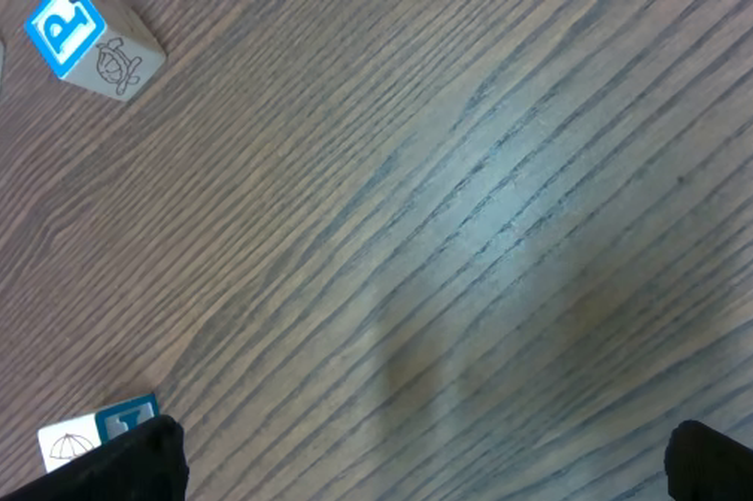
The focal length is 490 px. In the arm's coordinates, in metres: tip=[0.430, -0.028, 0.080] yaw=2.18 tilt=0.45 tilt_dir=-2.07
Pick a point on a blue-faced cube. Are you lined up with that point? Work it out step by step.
Blue-faced cube: at (94, 42)
Going straight down, the gripper lands at: (488, 353)
Offset right in the picture ≈ -0.153 m
Offset up in the picture ≈ 0.119 m
Picture right, in the arm's axes = (cos(yaw), sin(yaw)) = (cos(2.18), sin(2.18)) = (-0.572, 0.820)
Picture up, in the arm's axes = (-sin(yaw), cos(yaw)) = (-0.820, -0.572)
Move = offset right × picture right + offset up × picture up = -0.153 × (-0.572, 0.820) + 0.119 × (-0.820, -0.572) = (-0.010, -0.194) m
New position = tip + move = (0.430, -0.028) + (-0.010, -0.194) = (0.420, -0.222) m
Distance to move = √((-0.010)² + (-0.194)²) = 0.194 m
Lined up (within 0.02 m)? 0.194 ≥ 0.02, so no
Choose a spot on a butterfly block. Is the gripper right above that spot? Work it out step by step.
Butterfly block: at (78, 434)
Going straight down, the gripper lands at: (488, 353)
Offset right in the picture ≈ -0.161 m
Offset up in the picture ≈ -0.037 m
Picture right, in the arm's axes = (cos(yaw), sin(yaw)) = (cos(2.18), sin(2.18)) = (-0.572, 0.820)
Picture up, in the arm's axes = (-sin(yaw), cos(yaw)) = (-0.820, -0.572)
Move = offset right × picture right + offset up × picture up = -0.161 × (-0.572, 0.820) + (-0.037) × (-0.820, -0.572) = (0.122, -0.111) m
New position = tip + move = (0.430, -0.028) + (0.122, -0.111) = (0.552, -0.139) m
Distance to move = √(0.122² + (-0.111)²) = 0.165 m
Lined up (within 0.02 m)? 0.165 ≥ 0.02, so no
